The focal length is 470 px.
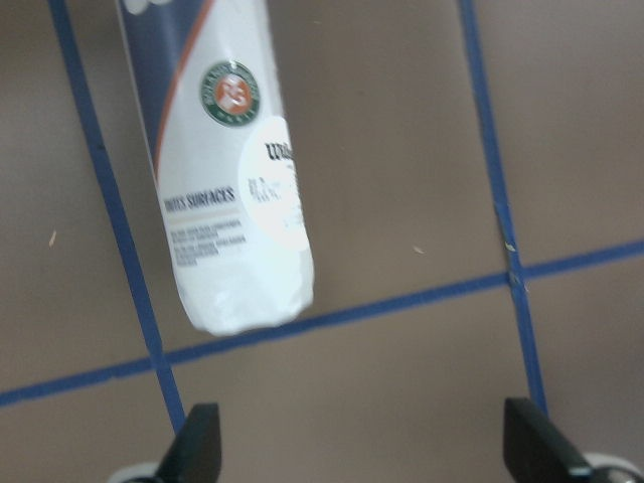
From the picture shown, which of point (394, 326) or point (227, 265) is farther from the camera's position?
point (394, 326)

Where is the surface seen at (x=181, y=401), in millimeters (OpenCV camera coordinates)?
(-93, 104, 306)

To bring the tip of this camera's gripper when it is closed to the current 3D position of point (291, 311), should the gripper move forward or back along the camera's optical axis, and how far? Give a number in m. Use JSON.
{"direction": "forward", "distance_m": 0.078}

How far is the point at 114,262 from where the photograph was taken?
0.292m

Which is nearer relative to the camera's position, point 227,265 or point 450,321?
point 227,265

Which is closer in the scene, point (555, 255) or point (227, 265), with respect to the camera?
point (227, 265)

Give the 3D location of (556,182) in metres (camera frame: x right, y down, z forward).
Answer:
(0.155, -0.040, 0.310)

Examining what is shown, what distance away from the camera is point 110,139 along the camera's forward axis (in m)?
0.284

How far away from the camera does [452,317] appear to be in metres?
0.314

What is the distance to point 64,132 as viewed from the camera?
28.2cm

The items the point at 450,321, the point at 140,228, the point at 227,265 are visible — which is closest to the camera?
the point at 227,265

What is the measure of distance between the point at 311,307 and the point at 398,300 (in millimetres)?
58

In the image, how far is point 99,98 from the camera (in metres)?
0.281

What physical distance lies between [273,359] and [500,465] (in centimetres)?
17.8

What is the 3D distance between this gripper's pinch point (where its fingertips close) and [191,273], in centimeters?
11.4

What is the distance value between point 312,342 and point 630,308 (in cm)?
22.2

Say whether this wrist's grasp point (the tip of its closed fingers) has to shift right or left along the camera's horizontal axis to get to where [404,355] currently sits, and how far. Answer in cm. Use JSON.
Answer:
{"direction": "right", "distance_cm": 4.2}

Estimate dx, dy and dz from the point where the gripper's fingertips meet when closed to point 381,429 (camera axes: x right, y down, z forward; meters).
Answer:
(0.028, 0.069, 0.158)

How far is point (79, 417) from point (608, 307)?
0.362 m

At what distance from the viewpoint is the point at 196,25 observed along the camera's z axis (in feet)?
0.690

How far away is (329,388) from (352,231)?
0.349 feet

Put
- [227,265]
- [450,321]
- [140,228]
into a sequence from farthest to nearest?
[450,321], [140,228], [227,265]

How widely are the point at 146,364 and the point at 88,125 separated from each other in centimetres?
15.4

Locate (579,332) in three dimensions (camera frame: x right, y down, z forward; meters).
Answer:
(0.177, 0.062, 0.322)

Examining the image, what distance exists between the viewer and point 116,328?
0.974ft

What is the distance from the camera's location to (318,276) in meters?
0.304

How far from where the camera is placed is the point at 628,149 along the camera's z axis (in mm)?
311
